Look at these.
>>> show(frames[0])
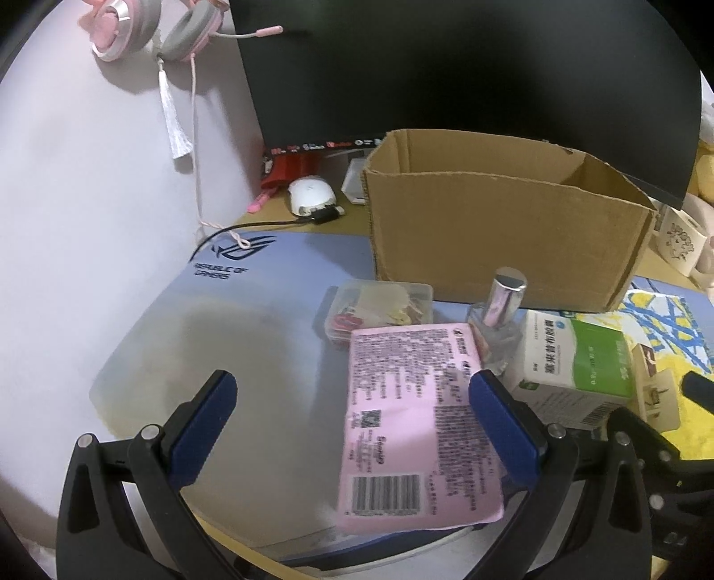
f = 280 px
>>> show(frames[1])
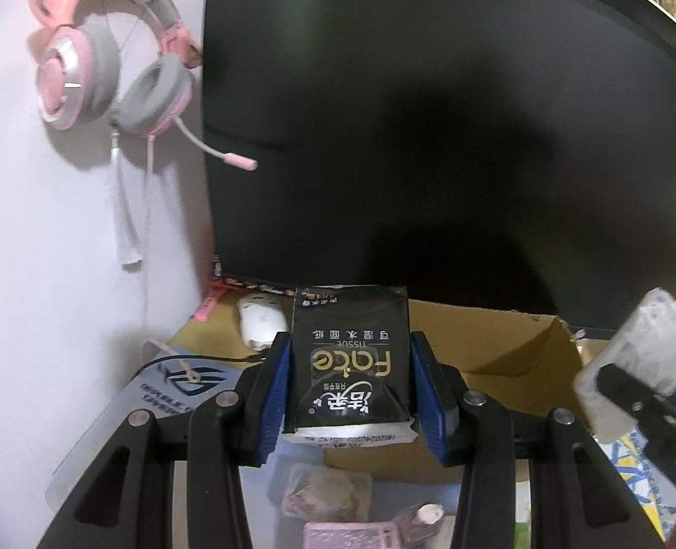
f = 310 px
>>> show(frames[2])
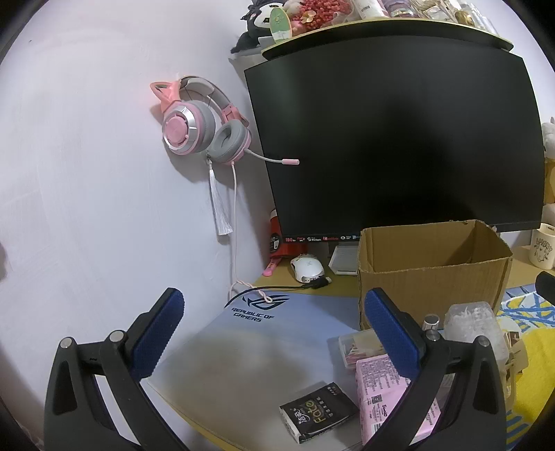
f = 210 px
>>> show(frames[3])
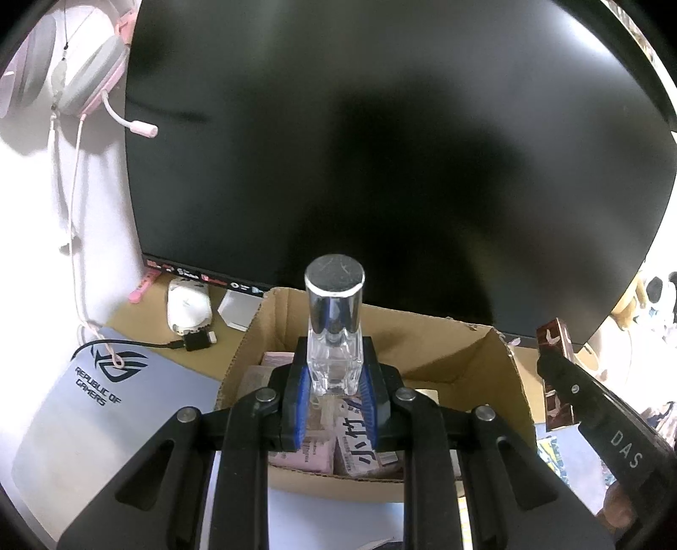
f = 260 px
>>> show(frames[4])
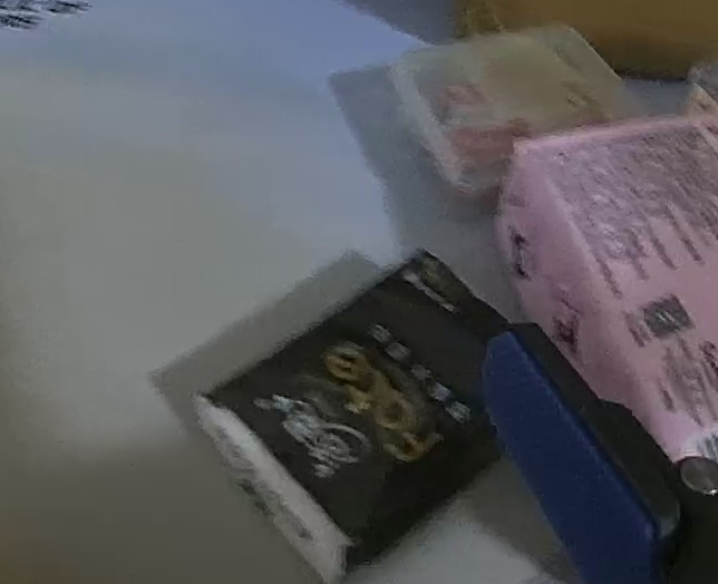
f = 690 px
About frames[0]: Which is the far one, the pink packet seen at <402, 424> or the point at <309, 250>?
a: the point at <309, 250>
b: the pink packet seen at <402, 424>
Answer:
a
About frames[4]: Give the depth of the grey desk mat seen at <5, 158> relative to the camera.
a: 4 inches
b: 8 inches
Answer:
b
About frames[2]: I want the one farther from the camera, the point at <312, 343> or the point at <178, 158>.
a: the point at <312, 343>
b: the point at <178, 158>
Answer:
b
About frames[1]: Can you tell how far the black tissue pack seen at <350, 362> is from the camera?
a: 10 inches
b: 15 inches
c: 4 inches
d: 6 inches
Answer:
c
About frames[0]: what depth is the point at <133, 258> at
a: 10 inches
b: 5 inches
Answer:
a
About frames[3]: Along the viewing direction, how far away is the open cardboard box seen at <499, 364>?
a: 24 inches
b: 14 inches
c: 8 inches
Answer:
c
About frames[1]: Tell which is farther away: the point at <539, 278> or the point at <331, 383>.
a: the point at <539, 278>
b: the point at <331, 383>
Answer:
a
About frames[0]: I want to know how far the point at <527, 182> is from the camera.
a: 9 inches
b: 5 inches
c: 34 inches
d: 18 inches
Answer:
b
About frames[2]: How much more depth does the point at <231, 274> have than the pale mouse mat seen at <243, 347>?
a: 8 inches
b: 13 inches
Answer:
a
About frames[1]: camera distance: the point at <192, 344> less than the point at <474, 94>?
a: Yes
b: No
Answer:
b
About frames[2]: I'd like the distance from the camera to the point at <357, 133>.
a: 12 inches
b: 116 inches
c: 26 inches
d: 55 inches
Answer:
a
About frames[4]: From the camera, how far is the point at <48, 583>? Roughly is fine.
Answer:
5 inches
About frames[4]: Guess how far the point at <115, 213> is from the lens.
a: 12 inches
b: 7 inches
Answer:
b
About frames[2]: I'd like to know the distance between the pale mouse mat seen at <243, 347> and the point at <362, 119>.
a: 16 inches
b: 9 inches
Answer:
a
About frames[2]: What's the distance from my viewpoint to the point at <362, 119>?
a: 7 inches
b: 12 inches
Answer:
b
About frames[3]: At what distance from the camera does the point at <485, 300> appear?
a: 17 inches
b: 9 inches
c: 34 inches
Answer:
b
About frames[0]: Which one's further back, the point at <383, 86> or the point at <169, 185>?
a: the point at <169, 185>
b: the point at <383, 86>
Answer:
a
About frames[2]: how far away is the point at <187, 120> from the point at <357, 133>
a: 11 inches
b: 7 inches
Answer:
a
